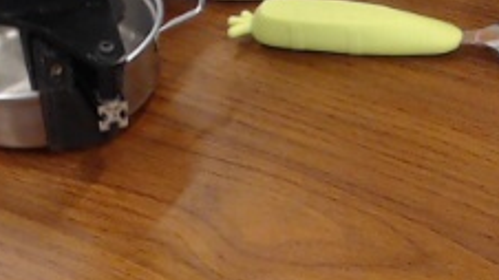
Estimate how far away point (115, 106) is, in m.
0.451
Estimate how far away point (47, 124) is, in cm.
51.0
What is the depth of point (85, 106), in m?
0.491
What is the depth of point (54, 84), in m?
0.470
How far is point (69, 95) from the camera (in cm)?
47.4
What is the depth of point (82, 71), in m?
0.464
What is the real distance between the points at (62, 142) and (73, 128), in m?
0.007
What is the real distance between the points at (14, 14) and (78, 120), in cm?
5.4
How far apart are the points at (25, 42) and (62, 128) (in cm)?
3.6
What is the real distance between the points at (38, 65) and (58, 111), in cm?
2.6
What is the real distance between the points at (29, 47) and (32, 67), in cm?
0.9
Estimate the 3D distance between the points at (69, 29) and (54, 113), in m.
0.043
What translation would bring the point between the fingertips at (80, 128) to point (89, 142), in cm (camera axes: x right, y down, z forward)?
0.6, 0.6, -0.9
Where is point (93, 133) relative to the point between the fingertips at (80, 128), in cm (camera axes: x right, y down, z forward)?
0.8, 0.3, -1.1
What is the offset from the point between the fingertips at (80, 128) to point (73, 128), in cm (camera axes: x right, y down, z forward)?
0.2, 0.2, -1.6
